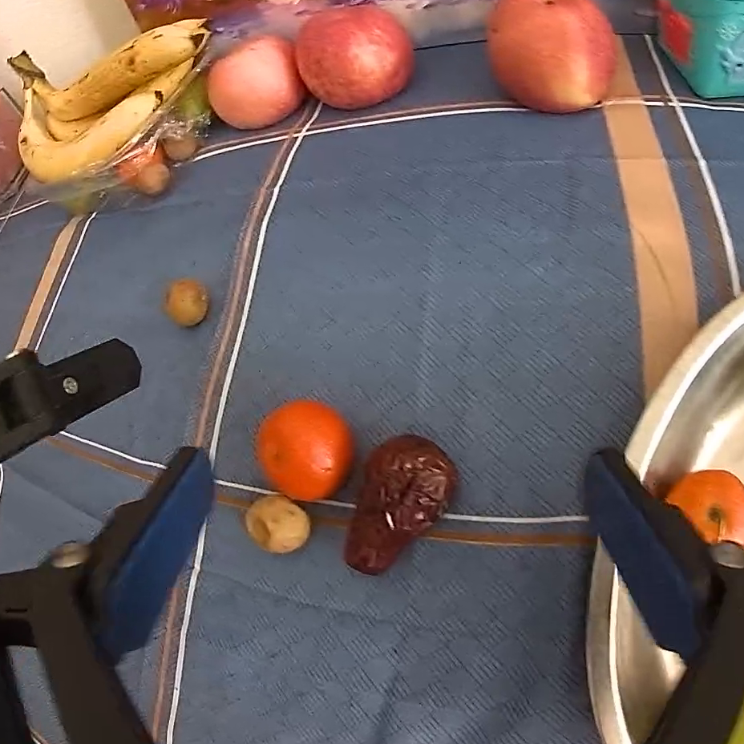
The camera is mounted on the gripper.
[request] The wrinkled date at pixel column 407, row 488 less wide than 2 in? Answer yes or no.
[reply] yes
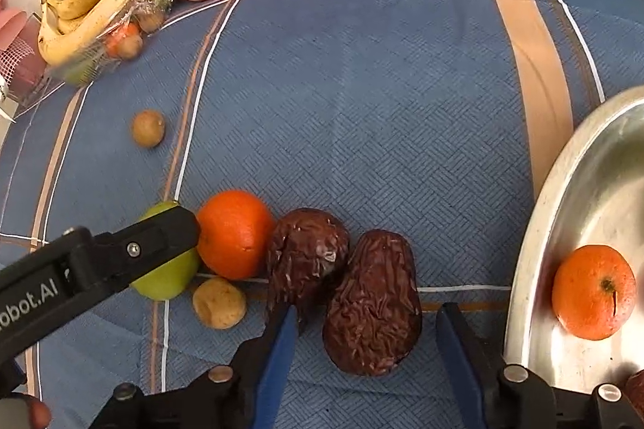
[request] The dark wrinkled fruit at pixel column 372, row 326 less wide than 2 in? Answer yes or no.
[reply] yes
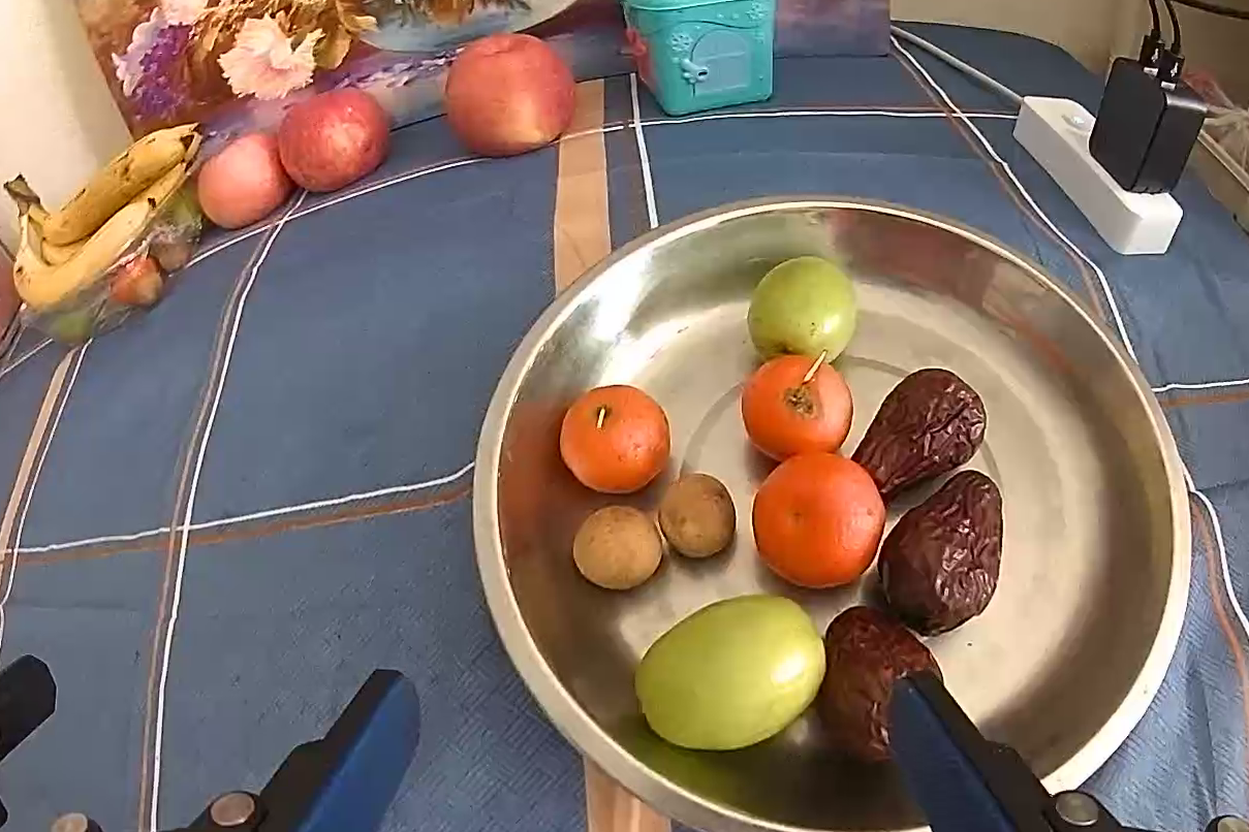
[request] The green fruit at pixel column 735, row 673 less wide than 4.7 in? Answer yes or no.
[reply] yes
